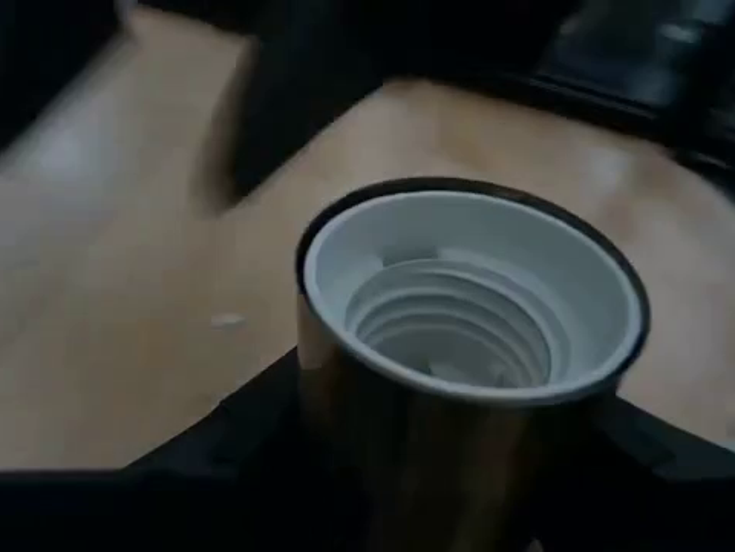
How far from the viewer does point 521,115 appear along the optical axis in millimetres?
405

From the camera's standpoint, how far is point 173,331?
144mm

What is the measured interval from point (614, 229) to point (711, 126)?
0.836 feet

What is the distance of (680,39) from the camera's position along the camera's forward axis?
0.435 meters

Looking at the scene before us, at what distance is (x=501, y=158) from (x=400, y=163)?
8.2cm

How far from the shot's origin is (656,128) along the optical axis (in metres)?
0.458

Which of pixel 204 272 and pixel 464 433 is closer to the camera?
pixel 464 433

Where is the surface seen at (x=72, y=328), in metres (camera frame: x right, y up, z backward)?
(-0.082, -0.015, -0.136)

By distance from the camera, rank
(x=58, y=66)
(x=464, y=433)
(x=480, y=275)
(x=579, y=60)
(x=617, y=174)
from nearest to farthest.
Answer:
(x=464, y=433) < (x=480, y=275) < (x=58, y=66) < (x=617, y=174) < (x=579, y=60)

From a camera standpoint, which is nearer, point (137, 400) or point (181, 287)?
point (137, 400)

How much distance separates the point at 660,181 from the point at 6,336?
39.0 centimetres

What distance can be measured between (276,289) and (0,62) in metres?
0.096

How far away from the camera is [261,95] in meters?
0.102

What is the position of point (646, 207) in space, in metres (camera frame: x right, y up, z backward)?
(0.176, 0.043, -0.312)

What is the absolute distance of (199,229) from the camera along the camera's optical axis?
0.608 feet

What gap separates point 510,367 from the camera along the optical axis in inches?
2.94

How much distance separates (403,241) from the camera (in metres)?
0.073
